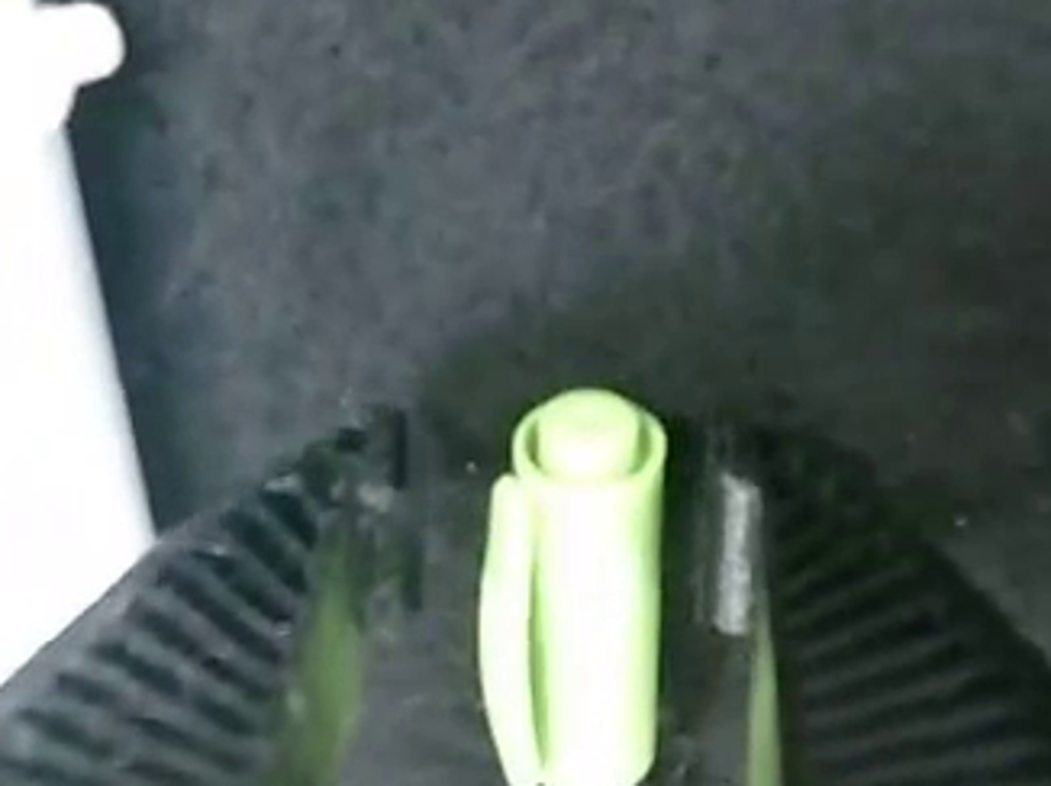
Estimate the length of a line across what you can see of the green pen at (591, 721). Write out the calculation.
Actual size ≈ 1.5 cm
Edge pixels: (488, 718), (656, 723)
Apparent size = √((656 - 488)² + (723 - 718)²) = 168 px
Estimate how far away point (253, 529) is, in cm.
11.1
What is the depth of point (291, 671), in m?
0.100
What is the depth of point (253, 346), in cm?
11.9
